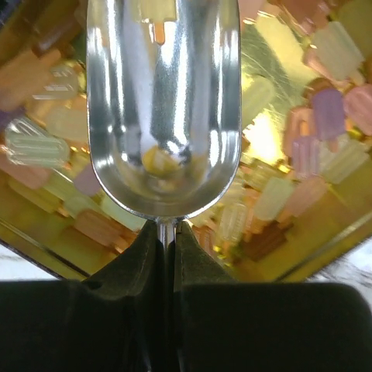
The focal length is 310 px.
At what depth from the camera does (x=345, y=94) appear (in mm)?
155

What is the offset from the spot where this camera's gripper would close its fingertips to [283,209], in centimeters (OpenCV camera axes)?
(6.7, -0.6, 3.7)

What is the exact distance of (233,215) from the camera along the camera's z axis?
7.31 inches

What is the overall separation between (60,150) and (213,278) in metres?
0.110

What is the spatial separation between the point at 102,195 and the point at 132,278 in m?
0.096

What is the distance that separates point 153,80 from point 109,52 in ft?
0.063

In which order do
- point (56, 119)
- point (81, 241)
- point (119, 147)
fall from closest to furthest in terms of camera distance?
point (119, 147) < point (56, 119) < point (81, 241)

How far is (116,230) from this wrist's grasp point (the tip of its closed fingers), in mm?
45

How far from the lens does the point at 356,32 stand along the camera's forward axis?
13.8cm

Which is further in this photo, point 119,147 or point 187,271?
point 119,147

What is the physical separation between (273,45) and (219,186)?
74 millimetres

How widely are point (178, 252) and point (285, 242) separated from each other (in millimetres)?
112

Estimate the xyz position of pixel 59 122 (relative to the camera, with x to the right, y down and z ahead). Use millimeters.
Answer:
(-61, -31, 146)

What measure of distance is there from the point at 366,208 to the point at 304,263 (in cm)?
4.5

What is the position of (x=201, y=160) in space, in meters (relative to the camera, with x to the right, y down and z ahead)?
(0.006, -0.010, 0.125)

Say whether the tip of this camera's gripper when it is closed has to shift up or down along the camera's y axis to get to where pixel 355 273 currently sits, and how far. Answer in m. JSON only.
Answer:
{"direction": "down", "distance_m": 0.048}

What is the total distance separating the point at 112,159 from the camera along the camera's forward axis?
0.402 ft

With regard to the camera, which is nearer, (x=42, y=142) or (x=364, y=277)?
(x=42, y=142)

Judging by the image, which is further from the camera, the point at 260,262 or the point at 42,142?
the point at 260,262

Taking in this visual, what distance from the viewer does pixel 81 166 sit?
0.518ft

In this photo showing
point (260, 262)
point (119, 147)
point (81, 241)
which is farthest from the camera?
point (260, 262)

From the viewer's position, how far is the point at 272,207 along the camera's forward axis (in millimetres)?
184

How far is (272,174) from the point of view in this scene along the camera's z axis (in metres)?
0.174

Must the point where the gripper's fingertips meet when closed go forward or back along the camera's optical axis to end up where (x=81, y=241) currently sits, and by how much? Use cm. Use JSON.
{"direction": "forward", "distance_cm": 1.9}

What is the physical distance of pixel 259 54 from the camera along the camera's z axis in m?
0.144

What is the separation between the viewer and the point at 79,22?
129mm

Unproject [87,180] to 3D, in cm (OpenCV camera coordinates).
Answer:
(-5.3, -0.3, 16.2)
